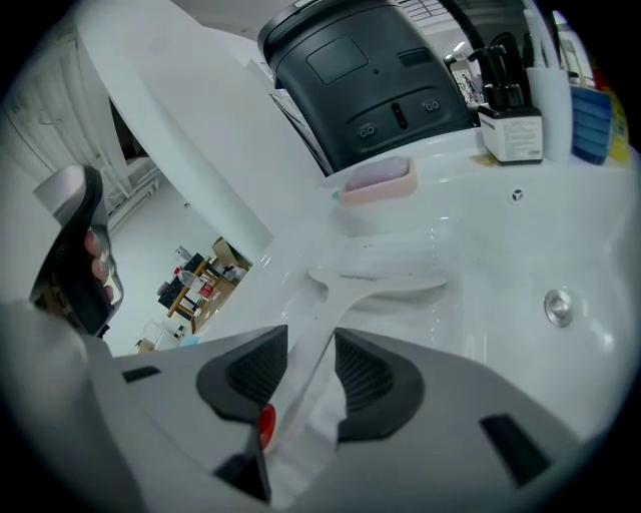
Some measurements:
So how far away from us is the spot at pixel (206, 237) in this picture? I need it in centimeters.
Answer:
approx. 278.9 cm
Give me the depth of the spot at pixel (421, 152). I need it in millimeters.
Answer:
approx. 184 mm
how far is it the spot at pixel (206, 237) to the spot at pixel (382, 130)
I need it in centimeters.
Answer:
approx. 345.9 cm
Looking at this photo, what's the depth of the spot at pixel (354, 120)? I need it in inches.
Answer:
approx. 14.8 in
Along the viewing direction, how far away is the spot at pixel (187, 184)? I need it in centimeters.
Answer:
approx. 24.4 cm
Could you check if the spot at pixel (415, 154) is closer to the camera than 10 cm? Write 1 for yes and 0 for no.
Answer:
0
